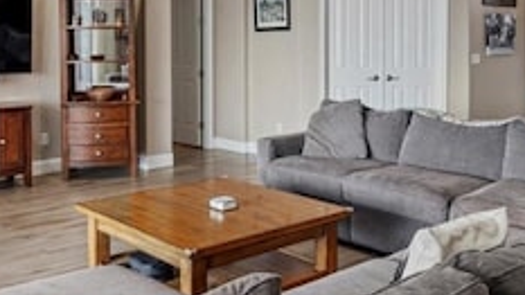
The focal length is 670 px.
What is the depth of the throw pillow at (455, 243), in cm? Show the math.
Opposite edges: (404, 257), (508, 220)
True span ≈ 31.7 cm
Span in pixels = √((508 − 404)² + (257 − 220)²) = 110 px
Distance = focal length × true span ÷ span in pixels = 670 × 31.7 ÷ 110 = 193.1 cm
